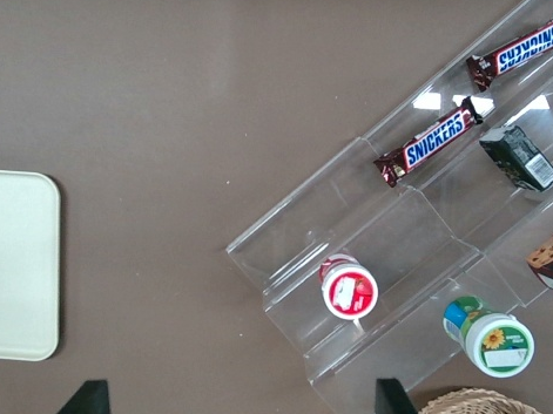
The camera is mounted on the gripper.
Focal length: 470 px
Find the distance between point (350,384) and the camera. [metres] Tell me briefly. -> 0.524 m.
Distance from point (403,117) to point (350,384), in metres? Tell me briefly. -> I'd say 0.329 m.
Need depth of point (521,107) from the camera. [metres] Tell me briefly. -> Around 0.576 m.
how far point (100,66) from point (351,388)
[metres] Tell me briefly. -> ~0.501 m
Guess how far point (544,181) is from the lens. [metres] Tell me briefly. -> The depth is 0.491 m.
